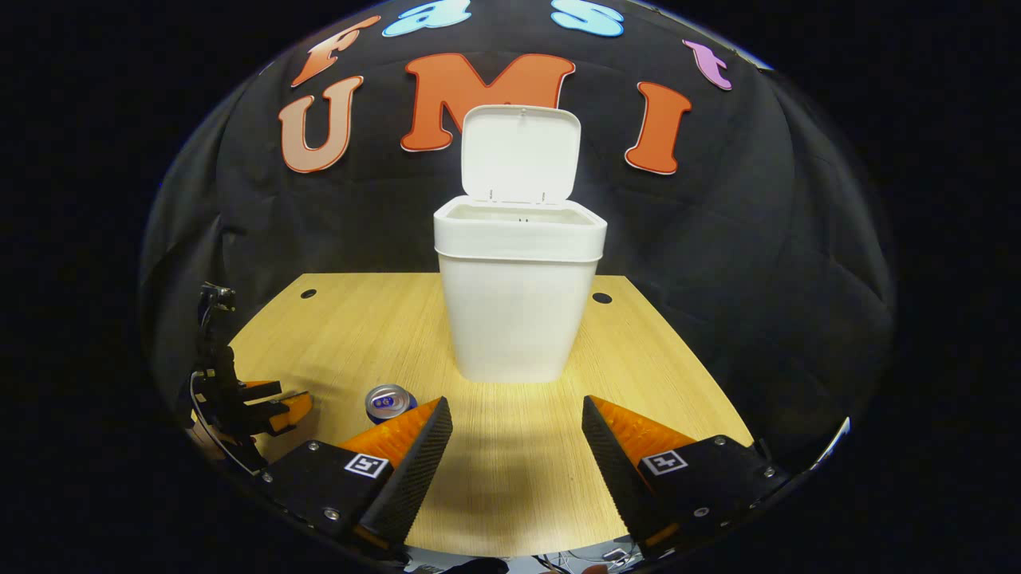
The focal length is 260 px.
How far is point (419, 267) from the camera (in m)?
0.657
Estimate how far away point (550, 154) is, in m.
0.352
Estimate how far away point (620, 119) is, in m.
0.398
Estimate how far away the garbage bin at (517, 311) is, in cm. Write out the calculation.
Actual size ≈ 18.0 cm
Edge pixels: (435, 243), (604, 243)
Size in pixels = 604 − 435 = 169 px
Depth = focal length × actual size / size in pixels = 260 × 18.0 / 169 = 27.7 cm
